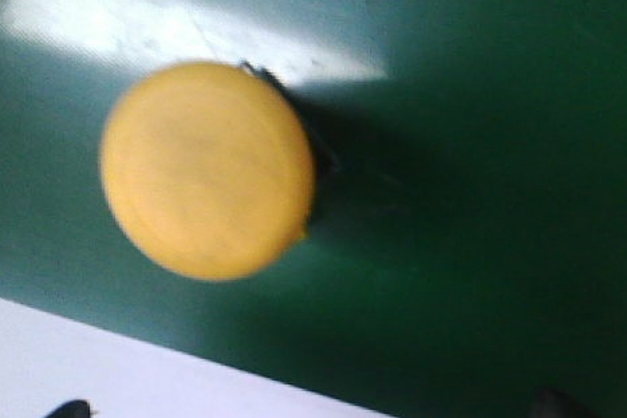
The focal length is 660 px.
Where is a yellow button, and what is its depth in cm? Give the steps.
Location: (209, 170)
Endpoints: (207, 63), (207, 279)
Size in pixels = 279 − 63 = 216 px
True size ≈ 3.8 cm
Depth = focal length × true size ÷ size in pixels = 660 × 3.8 ÷ 216 = 11.6 cm
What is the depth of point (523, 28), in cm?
17.6
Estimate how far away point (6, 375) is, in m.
0.285
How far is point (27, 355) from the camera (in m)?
0.282
